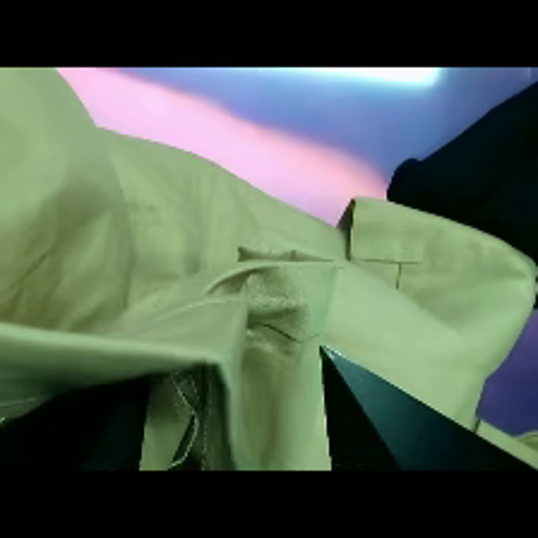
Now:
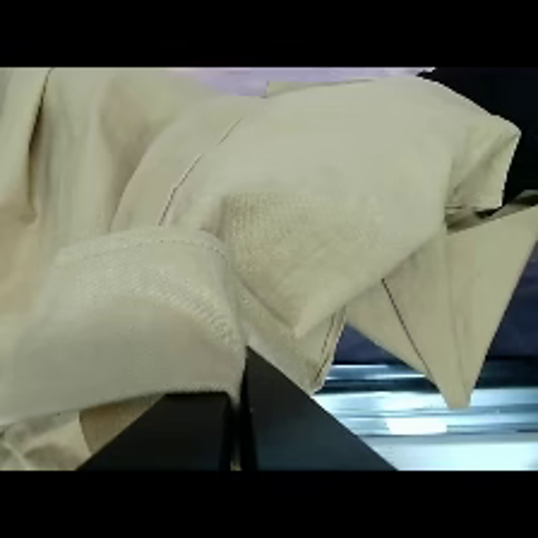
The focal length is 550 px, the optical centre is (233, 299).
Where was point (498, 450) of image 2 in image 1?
out of view
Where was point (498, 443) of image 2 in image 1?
out of view
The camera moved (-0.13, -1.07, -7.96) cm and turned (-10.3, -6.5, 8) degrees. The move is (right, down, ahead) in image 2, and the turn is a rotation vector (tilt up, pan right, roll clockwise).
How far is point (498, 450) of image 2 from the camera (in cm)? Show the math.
Same point in image 1: out of view, so can't triangulate
Depth by eye ≈ 46.3 cm
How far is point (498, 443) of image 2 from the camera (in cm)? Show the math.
Same point in image 1: out of view, so can't triangulate
Depth by eye ≈ 46.2 cm
